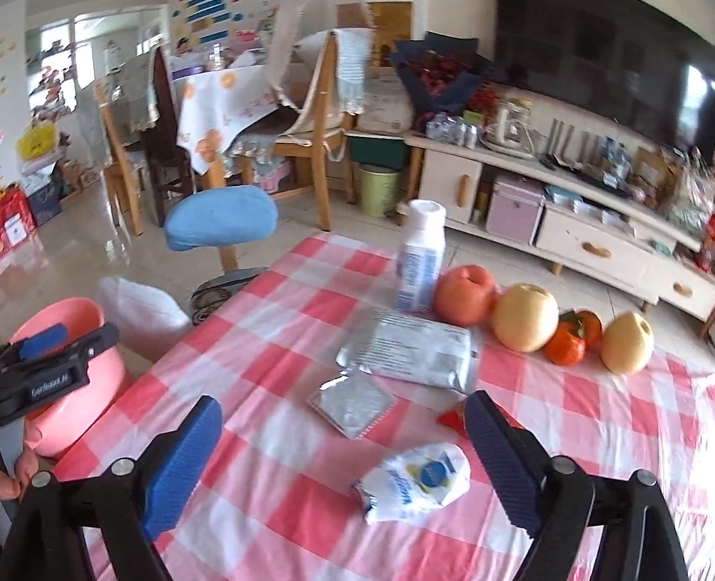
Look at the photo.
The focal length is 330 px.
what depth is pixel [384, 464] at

238 millimeters

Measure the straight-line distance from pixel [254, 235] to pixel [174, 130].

795 millimeters

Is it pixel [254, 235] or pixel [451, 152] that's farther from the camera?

pixel [451, 152]

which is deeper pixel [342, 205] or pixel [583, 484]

pixel [342, 205]

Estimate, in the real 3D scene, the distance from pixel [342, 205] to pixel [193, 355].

1514 millimeters

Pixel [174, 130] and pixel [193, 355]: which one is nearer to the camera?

pixel [193, 355]

